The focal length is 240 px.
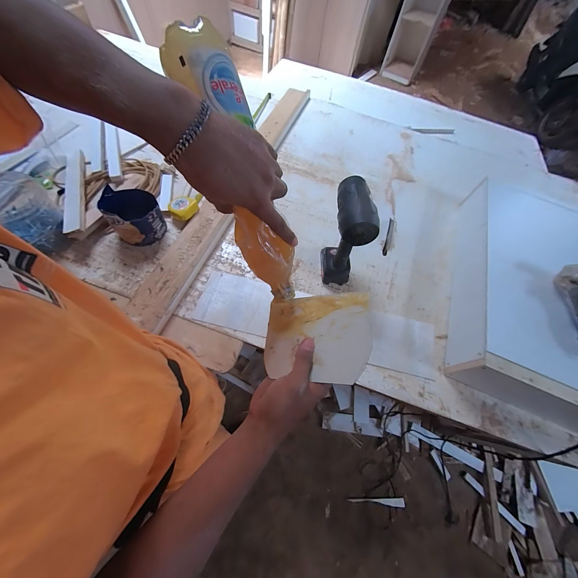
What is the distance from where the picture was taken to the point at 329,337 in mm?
322

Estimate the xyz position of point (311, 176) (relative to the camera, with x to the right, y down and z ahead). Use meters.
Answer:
(0.088, -0.431, 0.936)

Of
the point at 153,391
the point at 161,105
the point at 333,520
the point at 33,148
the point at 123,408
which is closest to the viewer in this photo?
the point at 161,105

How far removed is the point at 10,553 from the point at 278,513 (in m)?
1.326

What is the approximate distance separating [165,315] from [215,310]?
11.7 centimetres

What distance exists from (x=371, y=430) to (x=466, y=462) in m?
0.454

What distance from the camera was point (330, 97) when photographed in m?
1.193

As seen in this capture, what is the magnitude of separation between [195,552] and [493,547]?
153.1 cm

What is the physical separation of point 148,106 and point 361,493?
1.525m

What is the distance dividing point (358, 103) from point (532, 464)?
1.950m

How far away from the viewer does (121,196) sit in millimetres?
648

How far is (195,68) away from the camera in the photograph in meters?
0.254

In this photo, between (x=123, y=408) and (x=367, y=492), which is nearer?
(x=123, y=408)

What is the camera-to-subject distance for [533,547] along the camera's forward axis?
1060mm

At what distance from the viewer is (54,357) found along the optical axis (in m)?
0.202

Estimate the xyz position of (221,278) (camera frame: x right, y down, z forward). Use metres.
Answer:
(-0.189, -0.030, 0.685)

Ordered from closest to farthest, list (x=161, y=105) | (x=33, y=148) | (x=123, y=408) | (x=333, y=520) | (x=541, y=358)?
(x=161, y=105), (x=123, y=408), (x=541, y=358), (x=33, y=148), (x=333, y=520)

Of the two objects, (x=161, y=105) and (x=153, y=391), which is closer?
(x=161, y=105)

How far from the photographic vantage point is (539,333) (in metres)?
0.617

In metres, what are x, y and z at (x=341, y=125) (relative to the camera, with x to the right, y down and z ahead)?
(0.238, -0.746, 1.109)

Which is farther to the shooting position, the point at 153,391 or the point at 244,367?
the point at 244,367

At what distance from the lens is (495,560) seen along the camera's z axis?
1.038 metres

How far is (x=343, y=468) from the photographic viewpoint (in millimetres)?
1191
